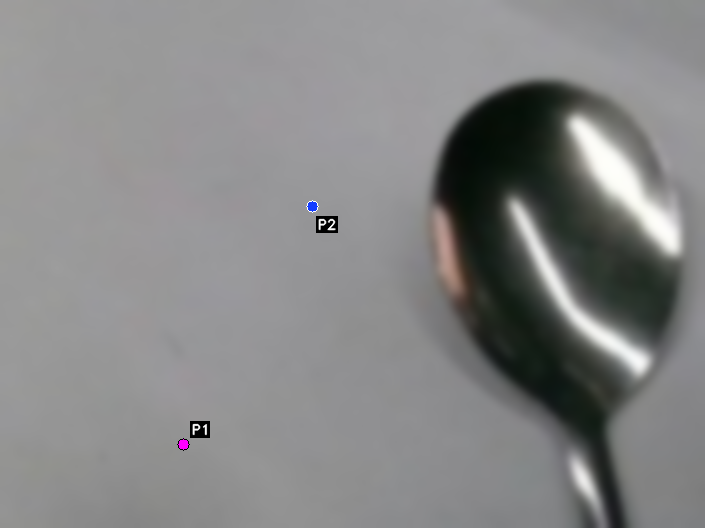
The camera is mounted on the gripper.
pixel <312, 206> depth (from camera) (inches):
6.8
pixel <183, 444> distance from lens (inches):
5.7
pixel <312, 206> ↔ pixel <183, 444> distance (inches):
1.9
